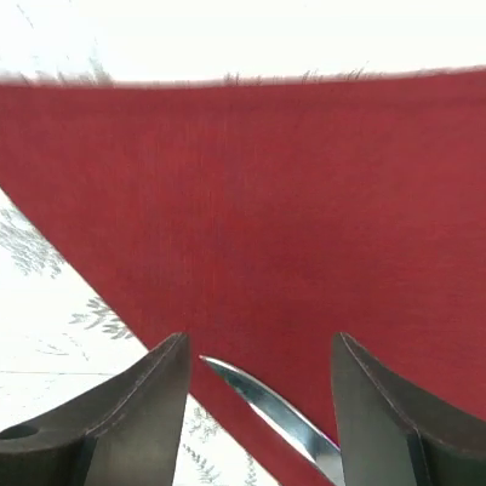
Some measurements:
Query: Camera distance of the knife? I need it in centimetres. Round it.
Result: 28 cm
Query: How much lateral travel brings the tool tip in line with the knife? I need it in centimetres. Round it.
Result: right 1 cm
